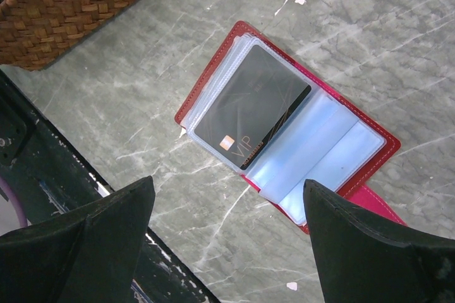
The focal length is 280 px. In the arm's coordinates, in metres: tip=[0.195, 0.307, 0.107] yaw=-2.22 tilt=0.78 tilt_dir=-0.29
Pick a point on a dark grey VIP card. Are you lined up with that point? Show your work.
Dark grey VIP card: at (265, 91)
Going straight down, the gripper lands at: (264, 158)
Offset right in the picture ≈ 0.003 m
Offset up in the picture ≈ 0.054 m
Picture right, in the arm's axes = (cos(yaw), sin(yaw)) = (cos(-2.22), sin(-2.22)) = (-0.605, -0.797)
Picture up, in the arm's axes = (-sin(yaw), cos(yaw)) = (0.797, -0.605)
Move = offset right · picture right + offset up · picture up = 0.003 · (-0.605, -0.797) + 0.054 · (0.797, -0.605) = (0.041, -0.035) m
New position = tip + move = (0.195, 0.307) + (0.041, -0.035) = (0.236, 0.272) m
Distance to move = √(0.041² + (-0.035)²) = 0.054 m
Lined up (within 0.02 m)? 0.054 ≥ 0.02, so no
